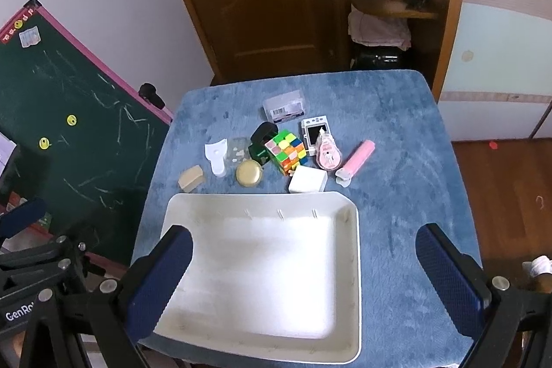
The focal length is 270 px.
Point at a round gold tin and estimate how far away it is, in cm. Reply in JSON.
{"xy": [249, 174], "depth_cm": 49.9}
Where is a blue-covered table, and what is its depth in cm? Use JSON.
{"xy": [410, 233], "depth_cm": 40.7}
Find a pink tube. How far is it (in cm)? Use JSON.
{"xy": [358, 163], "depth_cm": 47.9}
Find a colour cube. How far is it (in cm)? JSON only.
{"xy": [286, 152], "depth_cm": 47.8}
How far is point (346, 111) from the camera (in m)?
0.58
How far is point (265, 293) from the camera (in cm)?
38.3
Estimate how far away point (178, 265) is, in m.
0.10
